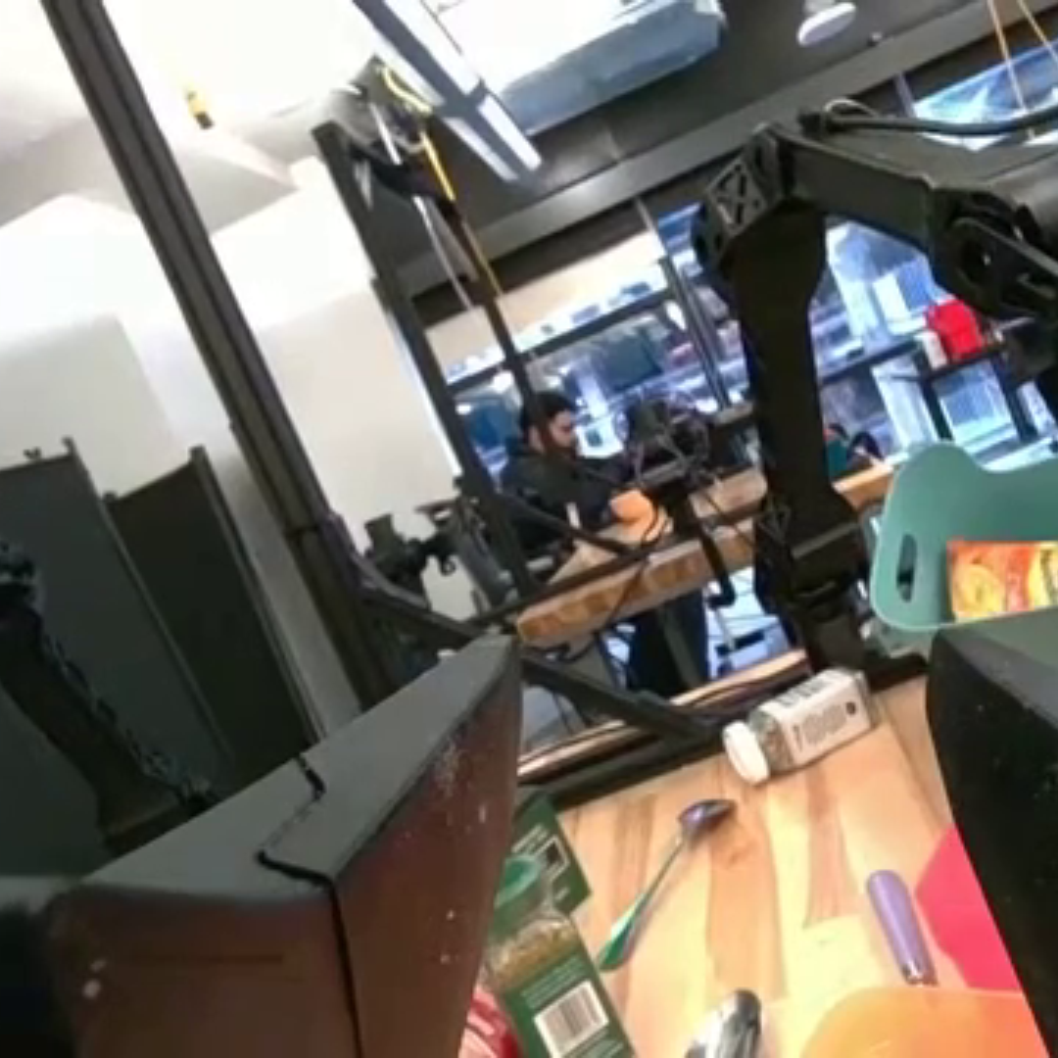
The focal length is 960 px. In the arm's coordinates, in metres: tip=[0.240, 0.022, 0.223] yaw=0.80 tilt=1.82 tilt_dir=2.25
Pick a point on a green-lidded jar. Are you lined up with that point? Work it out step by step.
Green-lidded jar: pixel (536, 965)
Going straight down, the gripper lands: below the picture
Gap right in the picture ≈ -0.139 m
Gap up in the picture ≈ 0.292 m
Picture right, in the arm's axes = (cos(yaw), sin(yaw)) = (cos(0.80), sin(0.80)) = (0.697, 0.717)
Picture up, in the arm's axes = (-sin(yaw), cos(yaw)) = (-0.717, 0.697)
Move = gap right · picture right + gap up · picture up = -0.139 · (0.697, 0.717) + 0.292 · (-0.717, 0.697) = (-0.306, 0.104) m
Goal = tip + move = (0.240, 0.022) + (-0.306, 0.104) = (-0.066, 0.126) m
Distance to move = √((-0.306)² + 0.104²) = 0.323 m
Lined up (within 0.02 m)? 0.323 ≥ 0.02, so no
